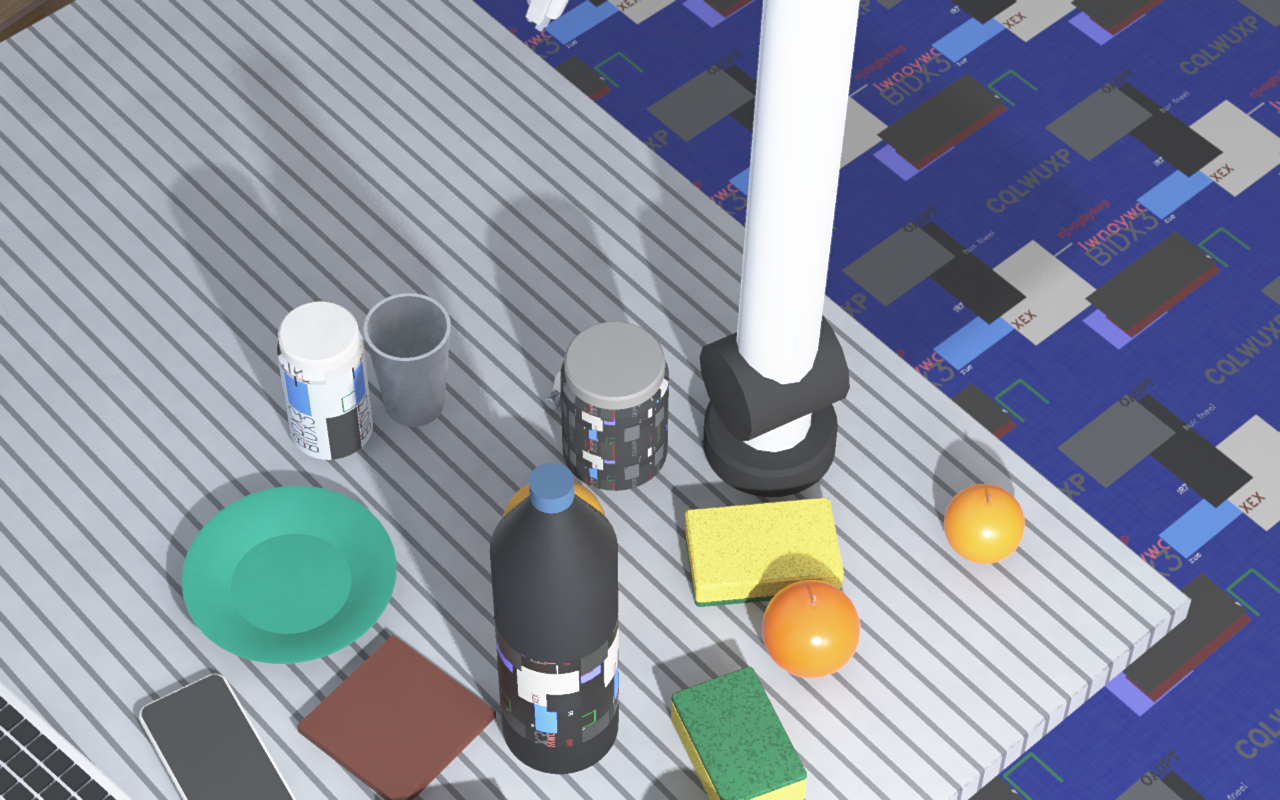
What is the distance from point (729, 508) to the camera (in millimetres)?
2161

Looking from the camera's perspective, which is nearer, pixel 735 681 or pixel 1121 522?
pixel 735 681

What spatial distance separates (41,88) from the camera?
8.115 ft

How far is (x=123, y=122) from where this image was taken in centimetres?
244.9

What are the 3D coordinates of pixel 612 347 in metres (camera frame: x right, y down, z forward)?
(-0.021, -0.041, 2.140)

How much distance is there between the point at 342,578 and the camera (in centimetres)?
214.9

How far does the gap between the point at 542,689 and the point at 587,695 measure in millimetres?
36

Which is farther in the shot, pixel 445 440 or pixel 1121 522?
pixel 1121 522

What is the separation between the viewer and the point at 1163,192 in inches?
137.92

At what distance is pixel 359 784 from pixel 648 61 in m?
1.77

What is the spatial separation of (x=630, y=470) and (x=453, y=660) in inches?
8.24

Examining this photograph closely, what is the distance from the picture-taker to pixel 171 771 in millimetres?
2040

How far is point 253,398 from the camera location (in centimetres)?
226.2

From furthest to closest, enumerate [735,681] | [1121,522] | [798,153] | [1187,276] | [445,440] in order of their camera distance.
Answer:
1. [1187,276]
2. [1121,522]
3. [445,440]
4. [735,681]
5. [798,153]

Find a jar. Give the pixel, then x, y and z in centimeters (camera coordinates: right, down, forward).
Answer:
(614, 406), at (-2.0, 0.5, 211.7)

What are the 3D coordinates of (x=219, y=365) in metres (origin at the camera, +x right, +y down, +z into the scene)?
(-0.347, -0.029, 2.282)

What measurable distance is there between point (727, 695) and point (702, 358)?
0.28m

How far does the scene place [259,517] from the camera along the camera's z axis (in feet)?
7.14
